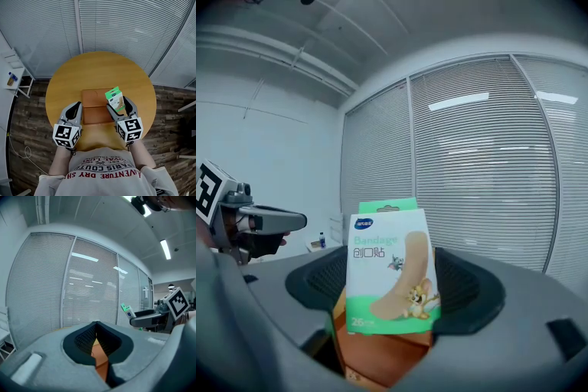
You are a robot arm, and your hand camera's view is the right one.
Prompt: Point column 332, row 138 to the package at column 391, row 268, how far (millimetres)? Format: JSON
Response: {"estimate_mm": 2173}

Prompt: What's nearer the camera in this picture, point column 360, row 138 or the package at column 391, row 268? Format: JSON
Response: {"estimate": "package at column 391, row 268"}

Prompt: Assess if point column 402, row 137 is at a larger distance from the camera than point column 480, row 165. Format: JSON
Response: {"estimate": true}

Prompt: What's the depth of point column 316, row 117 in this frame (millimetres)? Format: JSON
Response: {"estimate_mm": 1434}

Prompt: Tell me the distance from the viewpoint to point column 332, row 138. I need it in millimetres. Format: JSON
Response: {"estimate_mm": 1709}

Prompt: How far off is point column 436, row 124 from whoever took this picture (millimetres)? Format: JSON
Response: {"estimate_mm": 825}

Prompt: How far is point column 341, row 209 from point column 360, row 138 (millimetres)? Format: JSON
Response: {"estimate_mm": 1045}

